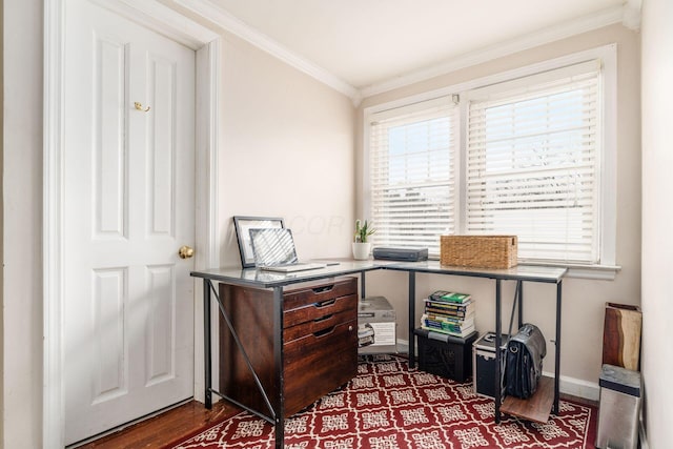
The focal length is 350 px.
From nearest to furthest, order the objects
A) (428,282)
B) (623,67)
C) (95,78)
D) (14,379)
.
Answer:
(14,379), (95,78), (623,67), (428,282)

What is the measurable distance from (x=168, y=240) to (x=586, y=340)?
8.73 ft

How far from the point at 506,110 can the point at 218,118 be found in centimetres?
201

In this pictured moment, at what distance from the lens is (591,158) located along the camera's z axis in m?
2.22

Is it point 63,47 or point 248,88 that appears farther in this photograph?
point 248,88

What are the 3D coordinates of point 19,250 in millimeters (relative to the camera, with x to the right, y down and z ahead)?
(-1354, 112, 1496)

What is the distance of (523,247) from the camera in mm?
2463

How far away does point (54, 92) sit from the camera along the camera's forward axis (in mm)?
1565

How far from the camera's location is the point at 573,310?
2268mm

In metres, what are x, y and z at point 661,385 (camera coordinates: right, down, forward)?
(1.14, 0.56, 1.23)

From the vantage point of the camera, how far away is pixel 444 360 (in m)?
2.48

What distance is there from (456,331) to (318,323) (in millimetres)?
1050

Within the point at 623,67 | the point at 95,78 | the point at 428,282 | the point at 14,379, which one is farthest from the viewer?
the point at 428,282

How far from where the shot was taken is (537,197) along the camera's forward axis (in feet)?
7.93

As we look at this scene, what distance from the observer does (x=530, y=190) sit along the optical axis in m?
2.44

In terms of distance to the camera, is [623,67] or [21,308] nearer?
[21,308]

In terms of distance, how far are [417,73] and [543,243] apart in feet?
5.42

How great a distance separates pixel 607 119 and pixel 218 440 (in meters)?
2.87

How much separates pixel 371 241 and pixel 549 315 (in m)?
1.50

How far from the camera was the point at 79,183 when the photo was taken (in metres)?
1.71

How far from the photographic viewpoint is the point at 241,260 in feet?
7.46

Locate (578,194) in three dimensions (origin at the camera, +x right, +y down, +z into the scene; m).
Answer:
(1.57, -0.20, 2.26)

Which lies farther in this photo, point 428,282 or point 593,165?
point 428,282
